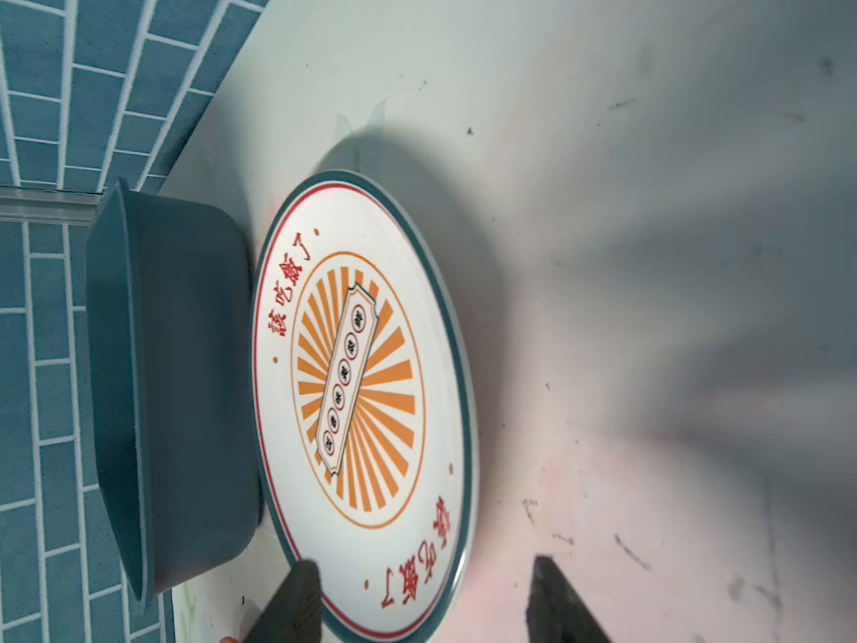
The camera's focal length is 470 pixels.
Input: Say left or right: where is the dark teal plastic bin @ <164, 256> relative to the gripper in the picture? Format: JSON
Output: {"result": "left"}
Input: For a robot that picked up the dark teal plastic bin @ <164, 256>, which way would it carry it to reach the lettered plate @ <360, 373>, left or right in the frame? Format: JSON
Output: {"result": "right"}
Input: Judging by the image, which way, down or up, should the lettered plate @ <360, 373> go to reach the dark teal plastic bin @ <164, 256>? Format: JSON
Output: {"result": "up"}
